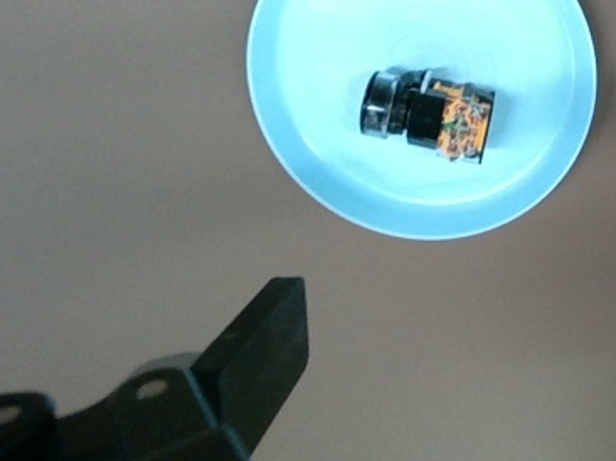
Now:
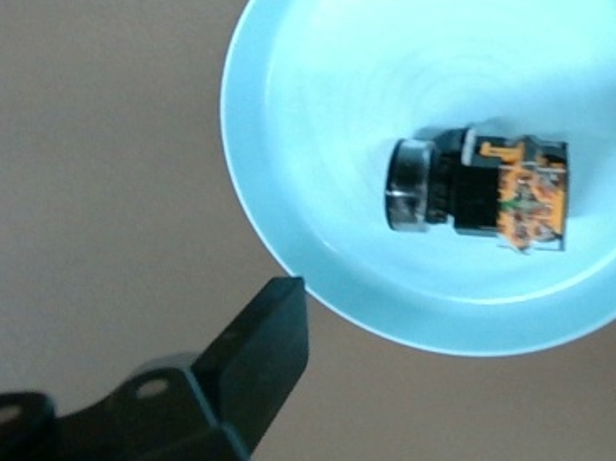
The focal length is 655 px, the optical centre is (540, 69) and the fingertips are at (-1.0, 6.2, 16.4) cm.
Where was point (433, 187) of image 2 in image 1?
[396, 106]
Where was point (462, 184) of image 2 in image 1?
[417, 106]
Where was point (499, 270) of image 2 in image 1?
[435, 179]
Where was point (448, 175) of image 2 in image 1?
[408, 100]
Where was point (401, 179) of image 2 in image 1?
[374, 98]
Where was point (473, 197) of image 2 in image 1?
[424, 116]
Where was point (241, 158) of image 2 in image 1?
[257, 72]
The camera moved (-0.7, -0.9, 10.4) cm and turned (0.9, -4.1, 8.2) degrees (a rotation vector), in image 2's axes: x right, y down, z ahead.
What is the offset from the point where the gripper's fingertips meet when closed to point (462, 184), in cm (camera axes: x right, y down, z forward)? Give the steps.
In image 1: (417, 106)
Lens distortion: small
Corrected for the turn = (417, 106) rotated by (-0.9, 4.1, -8.2) degrees = (472, 130)
Parallax in y = 130 - 184 = -54 px
Pixels from centre = 130 - 69 = 61 px
Depth = (focal length * move down - pixels from centre * move ahead) / parallax = (655 * (-0.9) - 61 * 10.4) / (-54) = (-589.5 - 634.4) / (-54) = -1223.9 / (-54) = 22.7 cm
Right of the camera = (x - centre x) * depth / focal length = (462 - 540) * 22.7 / 655 = -2.7 cm
Down from the camera = (y - centre y) * depth / focal length = (184 - 69) * 22.7 / 655 = 4.0 cm
Offset = (right, down, depth) - fingertips = (-2.7, 4.0, 22.7) - (-1.0, 6.2, 16.4) = (-1.7, -2.2, 6.3) cm
Would the fingertips close on that exact spot? no
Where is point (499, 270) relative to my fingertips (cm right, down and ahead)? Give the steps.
In image 1: (435, 179)
Lens distortion: small
Corrected for the turn = (435, 179) rotated by (-0.9, 4.1, -8.2) degrees = (500, 199)
Parallax in y = 199 - 270 = -71 px
Pixels from centre = 199 - 69 = 130 px
Depth = (focal length * move down - pixels from centre * move ahead) / parallax = (655 * (-0.9) - 130 * 10.4) / (-71) = (-589.5 - 1352) / (-71) = -1941.5 / (-71) = 27.3 cm
Right of the camera = (x - centre x) * depth / focal length = (499 - 540) * 27.3 / 655 = -1.7 cm
Down from the camera = (y - centre y) * depth / focal length = (270 - 69) * 27.3 / 655 = 8.4 cm
Offset = (right, down, depth) - fingertips = (-1.7, 8.4, 27.3) - (-1.0, 6.2, 16.4) = (-0.7, 2.2, 10.9) cm
Would the fingertips close on that exact spot? no
